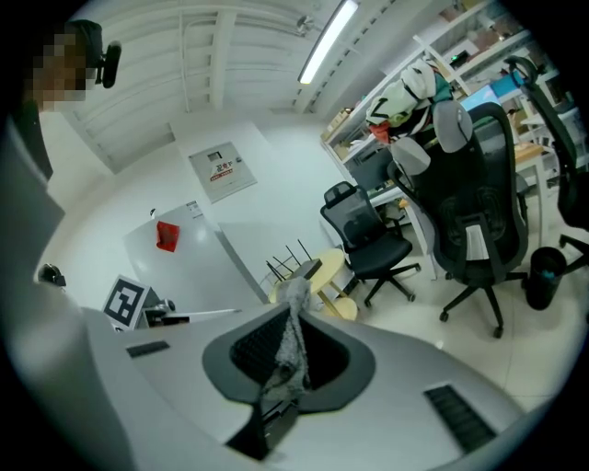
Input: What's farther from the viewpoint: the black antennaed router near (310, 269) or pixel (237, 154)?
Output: Pixel (237, 154) is deeper.
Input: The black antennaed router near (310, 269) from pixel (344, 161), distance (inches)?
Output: approx 81.0 inches
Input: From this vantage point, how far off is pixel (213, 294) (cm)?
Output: 68.8 centimeters, roughly.
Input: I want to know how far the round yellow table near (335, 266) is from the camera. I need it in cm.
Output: 77.1 centimeters or so.
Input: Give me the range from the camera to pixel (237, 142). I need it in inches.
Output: Approximately 52.6 inches.
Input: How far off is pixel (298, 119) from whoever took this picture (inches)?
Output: Maybe 85.6 inches.
